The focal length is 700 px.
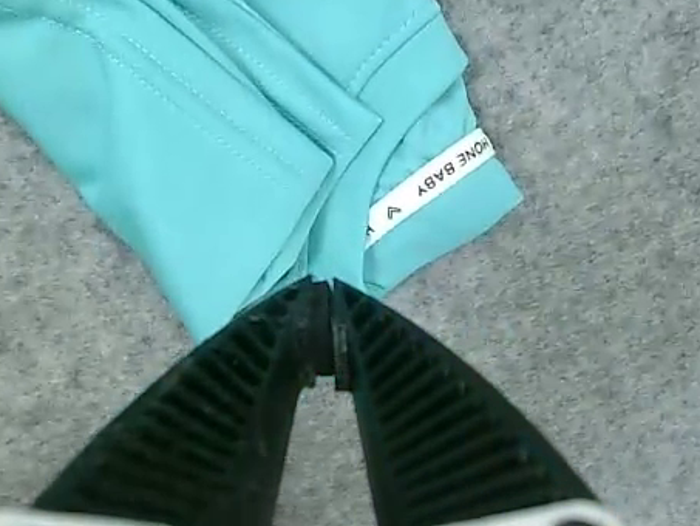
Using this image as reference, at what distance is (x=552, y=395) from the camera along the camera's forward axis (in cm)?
29.3

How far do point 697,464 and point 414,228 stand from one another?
0.631 ft

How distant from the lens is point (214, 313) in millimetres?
235

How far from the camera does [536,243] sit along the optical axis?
260 mm

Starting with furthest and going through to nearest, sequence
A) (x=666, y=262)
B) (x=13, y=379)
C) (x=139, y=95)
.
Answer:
1. (x=666, y=262)
2. (x=13, y=379)
3. (x=139, y=95)

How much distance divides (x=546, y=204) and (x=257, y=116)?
0.359 ft

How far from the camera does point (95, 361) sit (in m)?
0.247

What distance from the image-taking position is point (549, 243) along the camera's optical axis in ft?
0.856

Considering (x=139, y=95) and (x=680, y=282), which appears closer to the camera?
(x=139, y=95)

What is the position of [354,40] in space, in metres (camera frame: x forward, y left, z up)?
(0.217, -0.001, 0.070)

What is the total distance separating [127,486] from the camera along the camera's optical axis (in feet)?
0.287

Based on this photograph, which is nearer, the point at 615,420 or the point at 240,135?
the point at 240,135

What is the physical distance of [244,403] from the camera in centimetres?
10.3

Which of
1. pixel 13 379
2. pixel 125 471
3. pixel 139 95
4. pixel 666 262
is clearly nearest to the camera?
pixel 125 471

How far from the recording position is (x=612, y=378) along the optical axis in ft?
0.970

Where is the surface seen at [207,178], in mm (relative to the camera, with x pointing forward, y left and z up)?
(221, 45, 27)

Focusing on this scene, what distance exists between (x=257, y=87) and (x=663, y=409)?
222 mm

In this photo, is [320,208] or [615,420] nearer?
[320,208]

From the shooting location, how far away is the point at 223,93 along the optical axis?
0.213m

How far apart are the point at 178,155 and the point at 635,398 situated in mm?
215

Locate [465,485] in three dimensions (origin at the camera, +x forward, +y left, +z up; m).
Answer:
(0.088, -0.014, -0.027)

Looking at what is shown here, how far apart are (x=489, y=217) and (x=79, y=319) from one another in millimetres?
145

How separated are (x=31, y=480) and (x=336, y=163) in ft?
0.537
